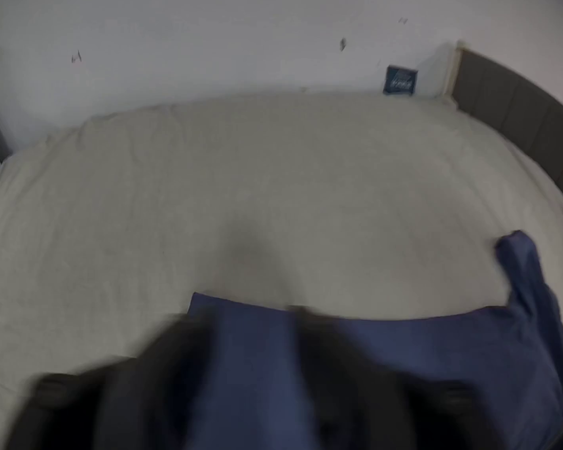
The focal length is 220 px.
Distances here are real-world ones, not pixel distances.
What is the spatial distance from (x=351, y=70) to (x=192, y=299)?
91.4cm

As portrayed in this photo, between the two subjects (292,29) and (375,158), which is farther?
(292,29)

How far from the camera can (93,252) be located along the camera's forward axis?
22.6 centimetres

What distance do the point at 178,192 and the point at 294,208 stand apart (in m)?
0.172

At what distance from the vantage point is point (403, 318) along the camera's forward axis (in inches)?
8.11

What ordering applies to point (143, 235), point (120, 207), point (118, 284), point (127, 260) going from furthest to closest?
point (120, 207), point (143, 235), point (127, 260), point (118, 284)

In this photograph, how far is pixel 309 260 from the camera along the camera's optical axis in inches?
9.73

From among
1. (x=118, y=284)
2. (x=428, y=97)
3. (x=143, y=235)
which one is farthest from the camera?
(x=428, y=97)

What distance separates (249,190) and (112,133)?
445 mm

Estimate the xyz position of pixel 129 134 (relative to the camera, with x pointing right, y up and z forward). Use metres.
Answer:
(-0.366, 0.217, 0.430)

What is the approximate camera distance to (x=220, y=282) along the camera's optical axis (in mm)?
223

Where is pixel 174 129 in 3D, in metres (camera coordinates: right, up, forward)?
(-0.242, 0.218, 0.442)

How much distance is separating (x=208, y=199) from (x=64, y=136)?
66.4cm

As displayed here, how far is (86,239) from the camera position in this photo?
23.6 centimetres

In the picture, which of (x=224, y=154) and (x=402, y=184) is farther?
(x=224, y=154)

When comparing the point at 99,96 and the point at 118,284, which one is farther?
the point at 99,96

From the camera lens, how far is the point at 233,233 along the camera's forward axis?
26.5 cm

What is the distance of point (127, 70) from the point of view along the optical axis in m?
0.510

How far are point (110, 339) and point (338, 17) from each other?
99.1 centimetres

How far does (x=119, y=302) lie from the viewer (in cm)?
19.3

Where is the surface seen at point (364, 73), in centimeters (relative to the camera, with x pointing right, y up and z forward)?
(34.9, 59.0, 72.7)

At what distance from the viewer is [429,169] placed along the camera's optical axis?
0.380 meters

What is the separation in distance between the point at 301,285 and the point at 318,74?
786mm
